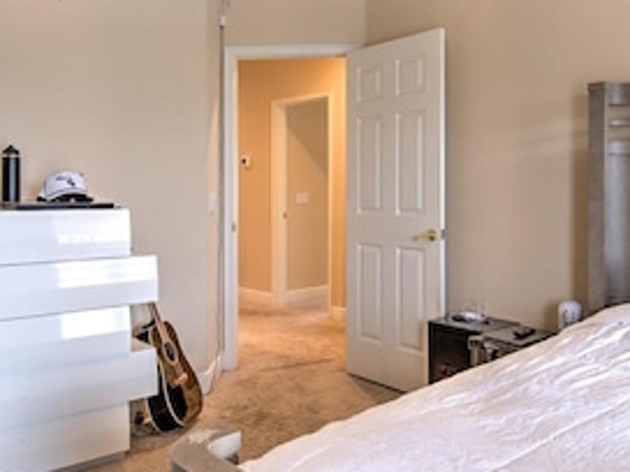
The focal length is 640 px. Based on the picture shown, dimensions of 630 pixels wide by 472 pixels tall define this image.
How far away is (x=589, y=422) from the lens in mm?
1359

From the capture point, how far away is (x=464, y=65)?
3.48 metres

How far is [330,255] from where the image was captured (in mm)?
6386

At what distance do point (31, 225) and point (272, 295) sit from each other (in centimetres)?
412

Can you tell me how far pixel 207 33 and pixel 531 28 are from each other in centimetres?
179

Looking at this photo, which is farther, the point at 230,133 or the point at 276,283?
the point at 276,283

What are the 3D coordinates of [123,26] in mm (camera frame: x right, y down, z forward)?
(-998, -1097, 3297)

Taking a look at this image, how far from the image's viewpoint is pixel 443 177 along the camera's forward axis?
3473 millimetres

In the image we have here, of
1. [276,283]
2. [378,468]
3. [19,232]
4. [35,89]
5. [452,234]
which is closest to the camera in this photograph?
[378,468]

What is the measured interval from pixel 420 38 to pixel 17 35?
2.04 meters

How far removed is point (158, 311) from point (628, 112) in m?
2.50

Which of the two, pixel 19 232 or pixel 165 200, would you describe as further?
pixel 165 200

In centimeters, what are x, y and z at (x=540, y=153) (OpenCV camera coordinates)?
(111, -41, 314)

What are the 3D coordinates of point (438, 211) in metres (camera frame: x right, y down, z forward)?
(0.67, -0.14, 3.46)

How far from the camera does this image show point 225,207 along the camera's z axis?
4168 mm

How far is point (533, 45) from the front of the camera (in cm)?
315

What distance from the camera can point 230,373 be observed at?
4177 mm

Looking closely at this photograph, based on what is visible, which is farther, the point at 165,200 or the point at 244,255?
the point at 244,255

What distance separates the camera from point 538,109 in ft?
10.3

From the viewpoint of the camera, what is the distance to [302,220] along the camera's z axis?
6650mm

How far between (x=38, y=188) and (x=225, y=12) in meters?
1.72

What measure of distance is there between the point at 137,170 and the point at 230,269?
1075 millimetres

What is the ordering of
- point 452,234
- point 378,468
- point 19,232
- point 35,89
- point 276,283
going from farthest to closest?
point 276,283, point 452,234, point 35,89, point 19,232, point 378,468
